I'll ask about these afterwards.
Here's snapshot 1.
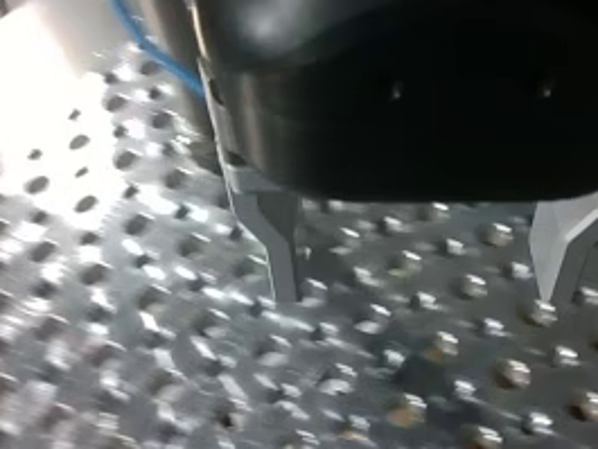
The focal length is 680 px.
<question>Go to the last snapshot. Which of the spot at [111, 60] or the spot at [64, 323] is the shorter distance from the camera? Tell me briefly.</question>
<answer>Closer: the spot at [64, 323]</answer>
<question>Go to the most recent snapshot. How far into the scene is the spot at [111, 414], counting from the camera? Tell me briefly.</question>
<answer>Close to 18.1 centimetres.</answer>
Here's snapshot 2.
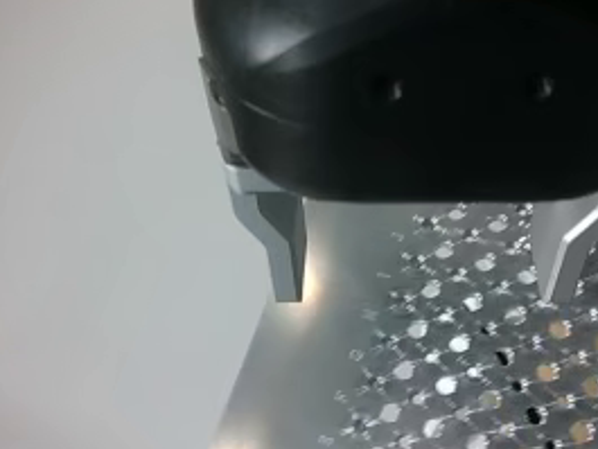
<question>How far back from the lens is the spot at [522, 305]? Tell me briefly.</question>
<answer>30.1 centimetres.</answer>
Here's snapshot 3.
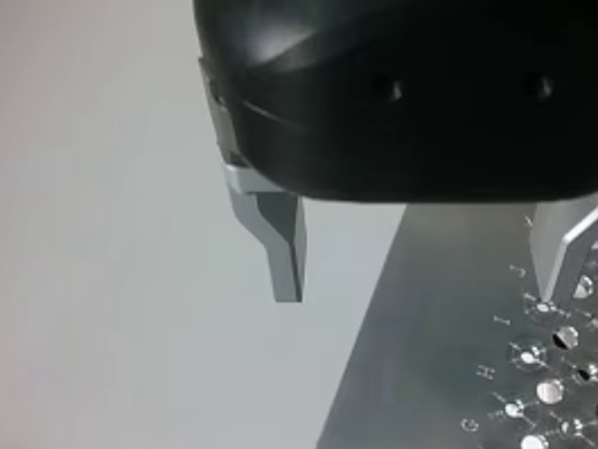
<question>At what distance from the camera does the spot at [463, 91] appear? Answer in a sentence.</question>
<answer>It's roughly 8.0 centimetres from the lens.</answer>
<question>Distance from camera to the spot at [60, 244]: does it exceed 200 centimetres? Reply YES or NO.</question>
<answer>NO</answer>
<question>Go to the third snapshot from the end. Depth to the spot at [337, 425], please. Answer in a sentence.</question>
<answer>I'd estimate 17.0 centimetres.</answer>
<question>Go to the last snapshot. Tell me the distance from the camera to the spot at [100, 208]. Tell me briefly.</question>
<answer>103.9 centimetres, roughly.</answer>
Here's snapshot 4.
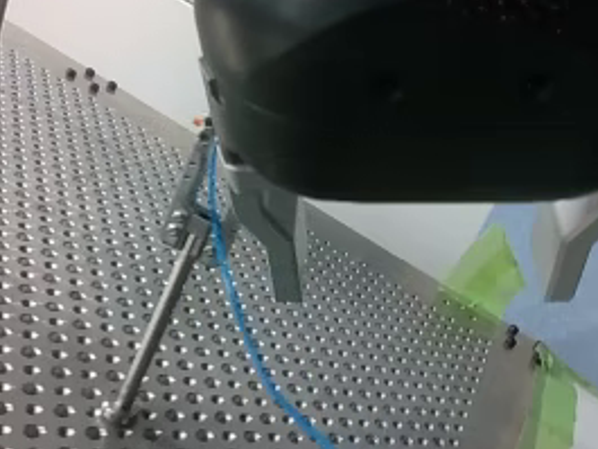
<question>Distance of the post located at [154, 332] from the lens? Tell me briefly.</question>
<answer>Looks like 33.9 centimetres.</answer>
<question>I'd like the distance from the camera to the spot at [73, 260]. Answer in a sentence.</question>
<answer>The spot at [73, 260] sits about 46.7 centimetres away.</answer>
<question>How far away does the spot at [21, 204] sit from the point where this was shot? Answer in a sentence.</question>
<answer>I'd say 50.4 centimetres.</answer>
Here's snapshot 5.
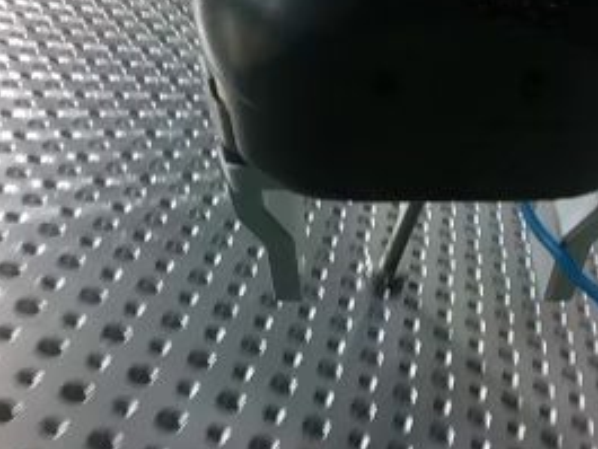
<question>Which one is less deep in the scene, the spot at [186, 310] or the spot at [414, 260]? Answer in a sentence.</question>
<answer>The spot at [186, 310] is closer to the camera.</answer>
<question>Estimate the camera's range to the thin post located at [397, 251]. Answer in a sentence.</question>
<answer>The camera is 28.7 centimetres from the thin post located at [397, 251].</answer>
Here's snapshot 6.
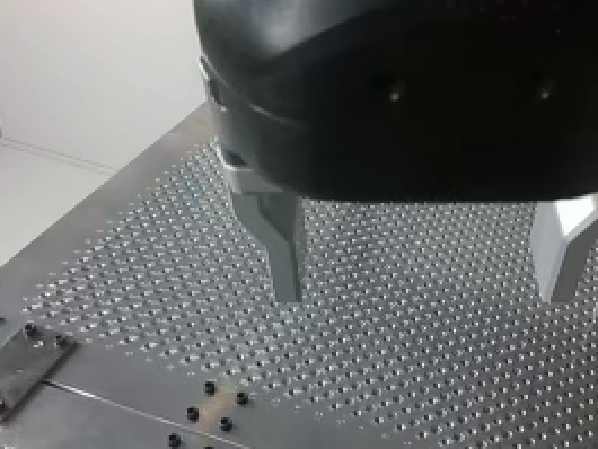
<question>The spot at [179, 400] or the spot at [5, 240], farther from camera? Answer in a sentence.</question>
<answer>That would be the spot at [5, 240].</answer>
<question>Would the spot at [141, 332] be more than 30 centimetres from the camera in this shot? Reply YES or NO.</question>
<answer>YES</answer>
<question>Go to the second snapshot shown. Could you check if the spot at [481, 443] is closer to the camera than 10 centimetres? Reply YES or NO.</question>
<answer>NO</answer>
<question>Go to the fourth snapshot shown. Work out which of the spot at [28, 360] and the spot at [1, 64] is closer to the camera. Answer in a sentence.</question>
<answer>That would be the spot at [28, 360].</answer>
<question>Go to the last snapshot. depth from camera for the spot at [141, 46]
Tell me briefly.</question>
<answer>179.4 centimetres from the camera.</answer>
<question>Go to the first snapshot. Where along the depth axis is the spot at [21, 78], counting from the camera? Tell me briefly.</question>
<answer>About 26.7 centimetres from the camera.</answer>
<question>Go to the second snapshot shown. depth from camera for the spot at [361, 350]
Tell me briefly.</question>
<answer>31.1 centimetres.</answer>
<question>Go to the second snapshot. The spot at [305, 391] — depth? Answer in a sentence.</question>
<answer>That's 31.1 centimetres.</answer>
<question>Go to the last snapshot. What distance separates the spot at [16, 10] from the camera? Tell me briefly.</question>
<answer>187.8 centimetres.</answer>
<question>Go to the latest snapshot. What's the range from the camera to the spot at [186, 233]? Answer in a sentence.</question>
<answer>It's roughly 78.0 centimetres from the lens.</answer>
